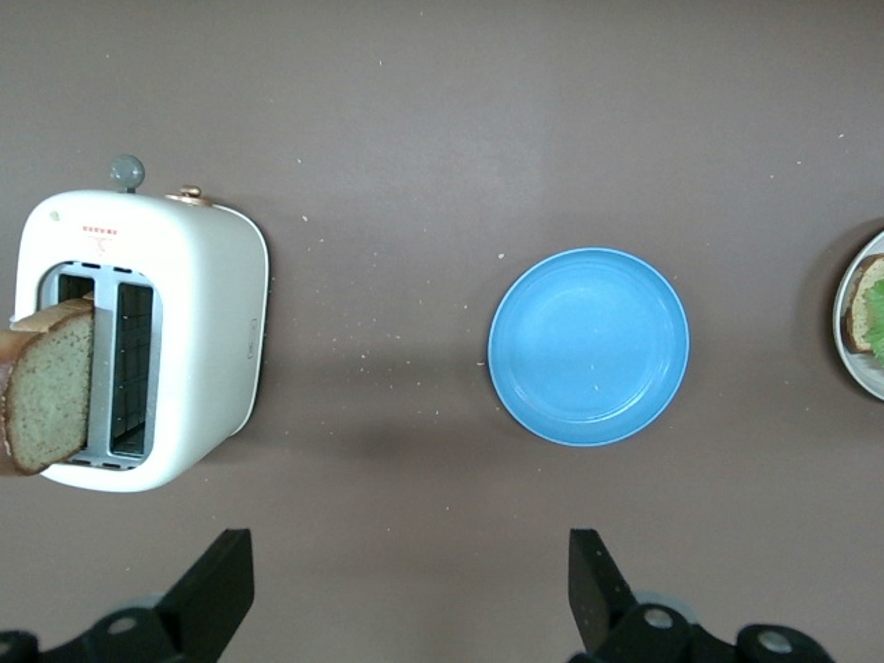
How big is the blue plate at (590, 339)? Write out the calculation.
Physical size ≈ 19.7 cm
Opposite edges: (489, 346), (688, 346)
Size in the image = 688 - 489 = 199 px
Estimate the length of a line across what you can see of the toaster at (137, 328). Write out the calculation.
Physical size ≈ 21.7 cm
Opposite edges: (124, 491), (149, 196)
Size in the image = sqrt((149 - 124)^2 + (491 - 196)^2) = 296 px
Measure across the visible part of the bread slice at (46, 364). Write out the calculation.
Physical size ≈ 10.6 cm
Opposite edges: (46, 308), (46, 466)
Size in the image = 466 - 308 = 158 px
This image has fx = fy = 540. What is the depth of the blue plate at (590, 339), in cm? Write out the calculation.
Depth = focal length * physical size / size in the image = 540 * 19.7 / 199 = 53.5 cm
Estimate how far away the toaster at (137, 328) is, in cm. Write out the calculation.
Depth = focal length * physical size / size in the image = 540 * 21.7 / 296 = 39.6 cm
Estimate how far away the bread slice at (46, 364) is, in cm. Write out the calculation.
Depth = focal length * physical size / size in the image = 540 * 10.6 / 158 = 36.2 cm
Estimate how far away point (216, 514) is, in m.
0.572
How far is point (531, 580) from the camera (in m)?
0.589
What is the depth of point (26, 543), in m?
0.575
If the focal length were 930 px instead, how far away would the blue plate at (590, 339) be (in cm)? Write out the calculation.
Depth = focal length * physical size / size in the image = 930 * 19.7 / 199 = 92.1 cm
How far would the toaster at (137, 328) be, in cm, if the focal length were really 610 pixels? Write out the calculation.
Depth = focal length * physical size / size in the image = 610 * 21.7 / 296 = 44.7 cm
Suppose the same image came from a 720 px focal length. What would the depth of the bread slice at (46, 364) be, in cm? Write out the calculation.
Depth = focal length * physical size / size in the image = 720 * 10.6 / 158 = 48.3 cm
